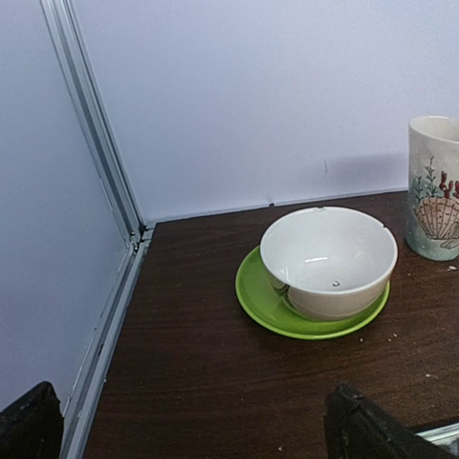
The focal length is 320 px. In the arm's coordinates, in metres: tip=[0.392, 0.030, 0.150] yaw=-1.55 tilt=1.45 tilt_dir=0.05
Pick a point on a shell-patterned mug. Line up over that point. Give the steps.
Shell-patterned mug: pixel (448, 147)
Spot straight below the gripper: below the image
Error right in the image: about 0.231 m
Error up in the image: about 0.173 m
Image right, in the arm's axes = (cos(yaw), sin(yaw)) = (cos(-1.55), sin(-1.55)) = (0.021, -1.000)
Image up, in the arm's axes = (-sin(yaw), cos(yaw)) = (1.000, 0.021)
Move = error right * image right + error up * image up = 0.231 * (0.021, -1.000) + 0.173 * (1.000, 0.021) = (0.178, -0.227) m
Goal = tip + move = (0.392, 0.030) + (0.178, -0.227) = (0.570, -0.197) m
Distance to move = sqrt(0.178^2 + (-0.227)^2) = 0.288 m
Lined up to begin with (within 0.02 m)? 0.288 >= 0.02, so no
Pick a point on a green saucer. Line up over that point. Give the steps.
Green saucer: pixel (270, 308)
Spot straight below the gripper: below the image
Error right in the image: about 0.045 m
Error up in the image: about 0.158 m
Image right, in the arm's axes = (cos(yaw), sin(yaw)) = (cos(-1.55), sin(-1.55)) = (0.021, -1.000)
Image up, in the arm's axes = (-sin(yaw), cos(yaw)) = (1.000, 0.021)
Move = error right * image right + error up * image up = 0.045 * (0.021, -1.000) + 0.158 * (1.000, 0.021) = (0.159, -0.042) m
Goal = tip + move = (0.392, 0.030) + (0.159, -0.042) = (0.551, -0.012) m
Distance to move = sqrt(0.159^2 + (-0.042)^2) = 0.164 m
Lined up to begin with (within 0.02 m)? 0.164 >= 0.02, so no
